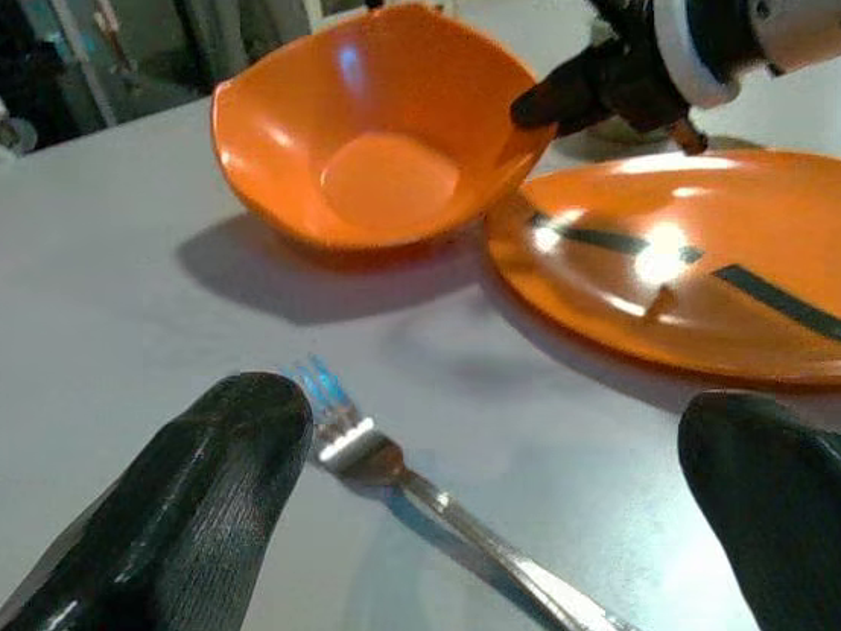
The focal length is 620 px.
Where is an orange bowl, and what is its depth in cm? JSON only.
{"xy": [365, 137], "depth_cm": 42.1}
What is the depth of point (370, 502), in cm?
22.3
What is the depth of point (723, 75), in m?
0.272
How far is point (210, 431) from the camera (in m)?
0.075
